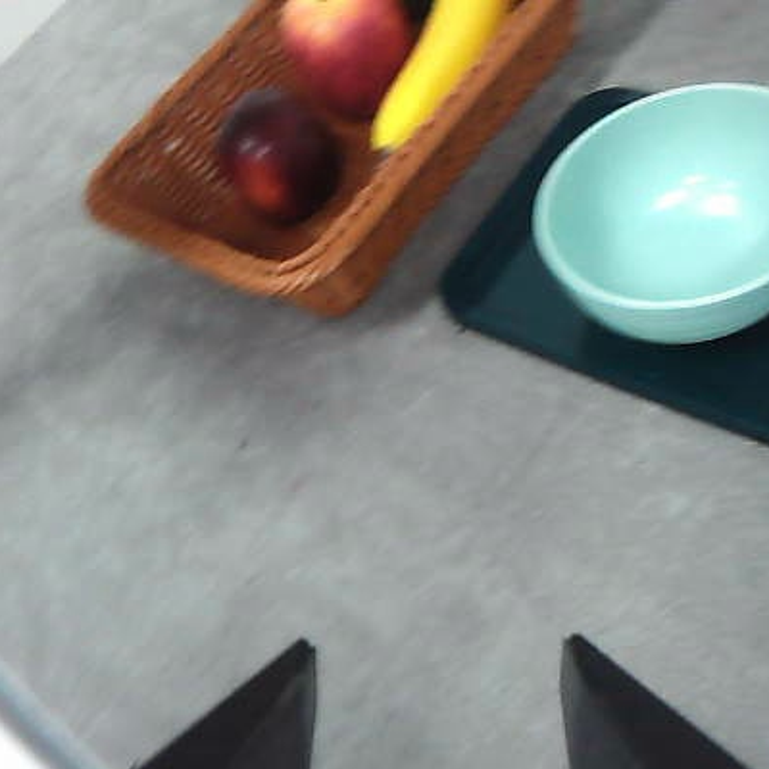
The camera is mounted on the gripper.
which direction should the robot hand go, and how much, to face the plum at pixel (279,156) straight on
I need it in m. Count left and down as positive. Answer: [0.082, -0.055]
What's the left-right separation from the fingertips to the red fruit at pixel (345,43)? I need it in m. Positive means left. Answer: 0.049
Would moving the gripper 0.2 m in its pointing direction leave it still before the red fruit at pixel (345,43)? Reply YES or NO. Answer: YES
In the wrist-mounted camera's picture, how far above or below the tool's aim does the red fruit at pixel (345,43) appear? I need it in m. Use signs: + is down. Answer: -0.112
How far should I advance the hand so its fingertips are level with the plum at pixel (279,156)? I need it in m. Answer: 0.384
